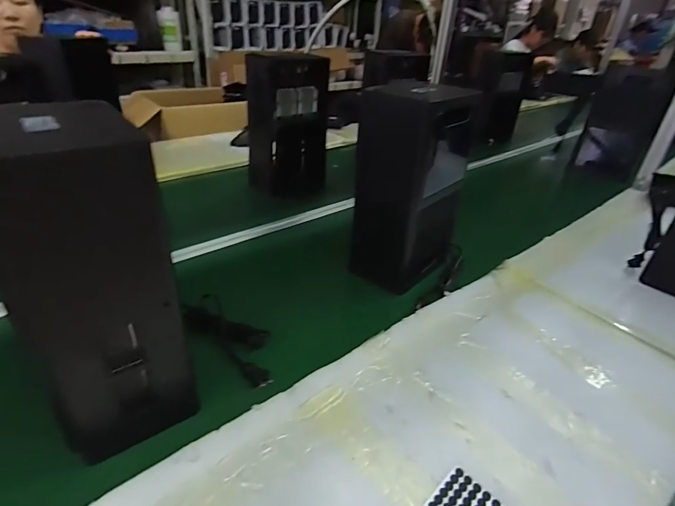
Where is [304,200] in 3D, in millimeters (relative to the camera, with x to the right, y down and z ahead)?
(-99, -157, 1205)

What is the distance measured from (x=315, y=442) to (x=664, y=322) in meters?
0.734

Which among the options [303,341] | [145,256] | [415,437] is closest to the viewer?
[145,256]

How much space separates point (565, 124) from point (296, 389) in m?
1.456

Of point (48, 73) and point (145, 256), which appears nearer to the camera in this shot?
point (145, 256)

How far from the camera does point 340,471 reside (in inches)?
17.84

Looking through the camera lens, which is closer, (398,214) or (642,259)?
(398,214)

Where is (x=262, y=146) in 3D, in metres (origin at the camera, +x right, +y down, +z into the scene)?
(-0.202, -0.285, 1.073)

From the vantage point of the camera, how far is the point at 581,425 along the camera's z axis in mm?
537

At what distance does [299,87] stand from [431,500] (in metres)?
0.982

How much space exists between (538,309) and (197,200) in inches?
32.60

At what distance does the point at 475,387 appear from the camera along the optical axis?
0.562 metres

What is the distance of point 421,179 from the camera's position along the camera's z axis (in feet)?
2.200

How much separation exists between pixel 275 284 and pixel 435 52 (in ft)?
4.612

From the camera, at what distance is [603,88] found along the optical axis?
4.627 feet

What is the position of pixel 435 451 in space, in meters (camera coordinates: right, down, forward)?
(0.117, 0.238, 0.482)

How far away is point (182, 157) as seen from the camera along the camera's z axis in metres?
1.483

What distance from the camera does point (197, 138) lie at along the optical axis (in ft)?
5.009

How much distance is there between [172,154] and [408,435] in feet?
4.418

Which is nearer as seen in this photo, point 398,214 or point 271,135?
point 398,214

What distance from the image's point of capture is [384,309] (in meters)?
0.707

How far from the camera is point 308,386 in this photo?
535 mm

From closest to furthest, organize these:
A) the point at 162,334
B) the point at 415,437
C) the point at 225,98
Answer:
the point at 162,334 → the point at 415,437 → the point at 225,98
